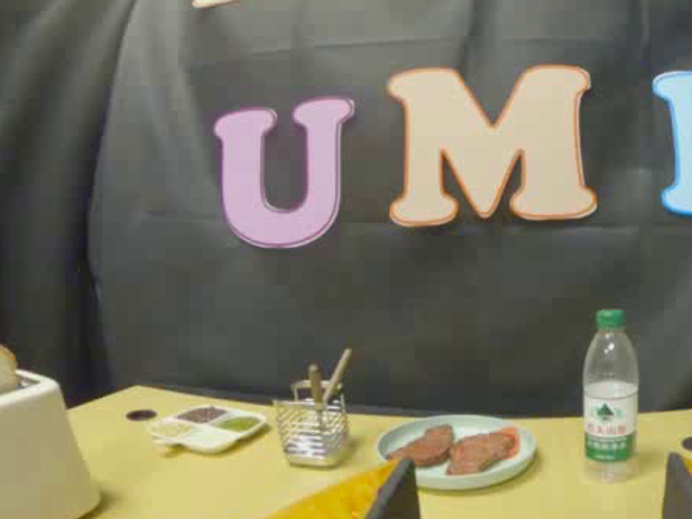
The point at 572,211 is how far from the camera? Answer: 84.5 centimetres
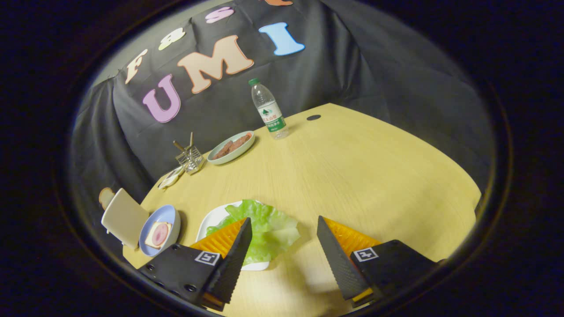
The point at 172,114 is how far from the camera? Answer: 65.4 centimetres
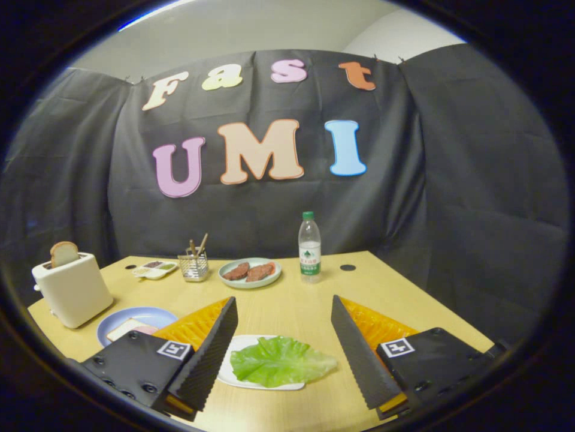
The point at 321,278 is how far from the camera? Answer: 60.7 centimetres
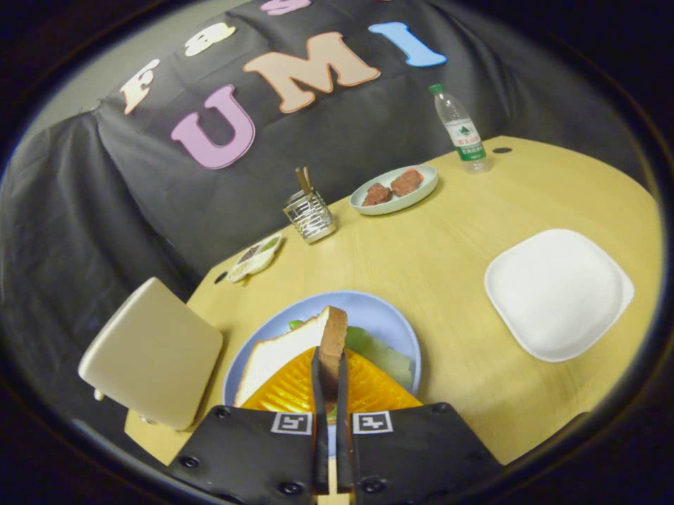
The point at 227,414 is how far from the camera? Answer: 5.6 centimetres
